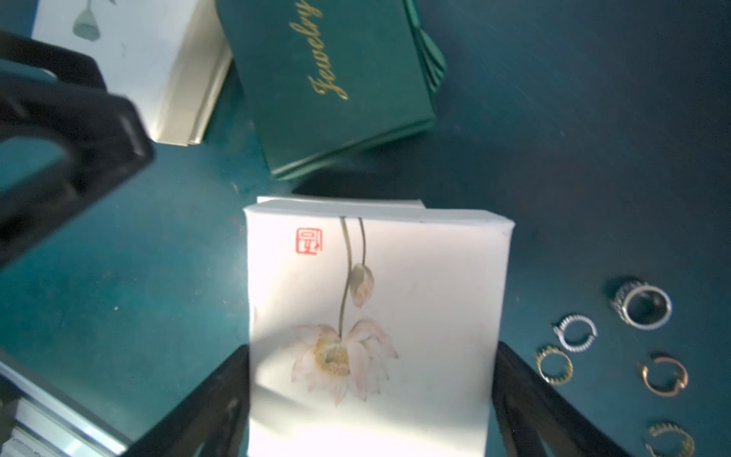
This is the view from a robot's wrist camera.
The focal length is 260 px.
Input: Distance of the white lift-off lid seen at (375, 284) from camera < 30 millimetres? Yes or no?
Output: no
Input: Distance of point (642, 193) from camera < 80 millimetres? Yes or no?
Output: no
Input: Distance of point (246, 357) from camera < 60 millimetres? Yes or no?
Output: no
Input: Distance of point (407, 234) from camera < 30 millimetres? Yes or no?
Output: no
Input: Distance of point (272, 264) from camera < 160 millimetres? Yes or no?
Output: yes
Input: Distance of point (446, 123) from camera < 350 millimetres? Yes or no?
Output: yes
